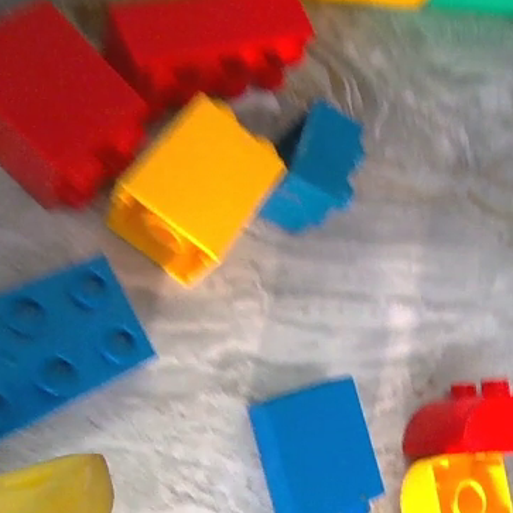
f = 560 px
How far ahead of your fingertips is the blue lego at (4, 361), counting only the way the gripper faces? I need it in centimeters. 3.8 cm.
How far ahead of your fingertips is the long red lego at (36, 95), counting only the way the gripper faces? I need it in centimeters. 7.3 cm.
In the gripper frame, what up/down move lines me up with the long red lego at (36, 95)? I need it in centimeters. Up 5.3 cm.
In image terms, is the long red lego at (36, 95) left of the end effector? Yes.
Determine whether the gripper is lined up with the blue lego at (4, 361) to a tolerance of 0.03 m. No.
